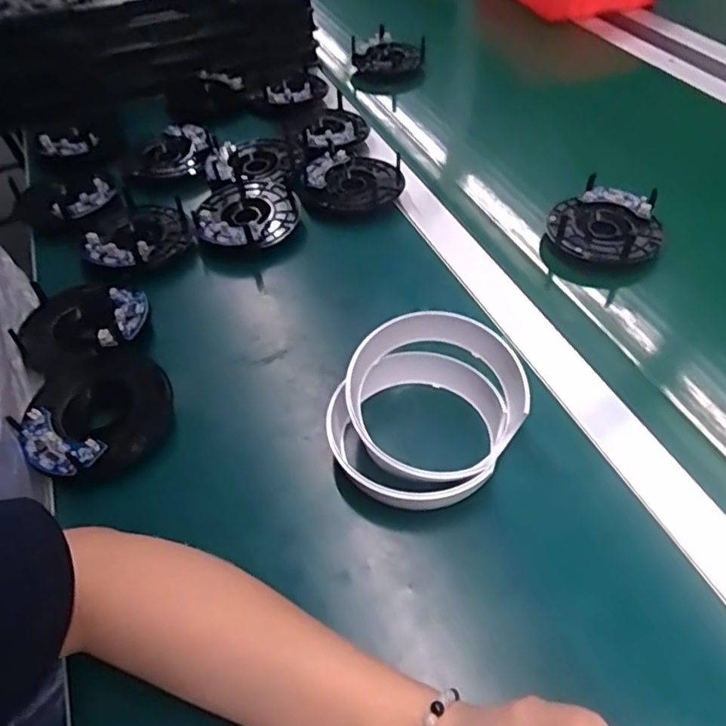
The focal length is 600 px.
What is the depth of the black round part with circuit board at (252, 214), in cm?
59.4
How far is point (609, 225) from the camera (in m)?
0.543
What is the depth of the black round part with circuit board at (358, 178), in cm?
62.3
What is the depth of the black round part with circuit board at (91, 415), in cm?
42.8
